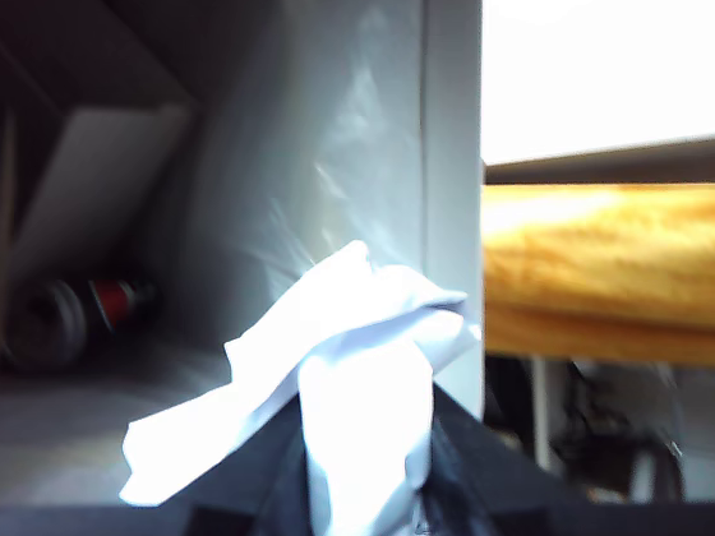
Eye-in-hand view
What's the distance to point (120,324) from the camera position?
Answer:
390 mm
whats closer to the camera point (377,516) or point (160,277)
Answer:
point (377,516)
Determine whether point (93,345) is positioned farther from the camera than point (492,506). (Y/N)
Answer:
Y
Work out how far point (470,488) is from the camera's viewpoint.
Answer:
84 mm
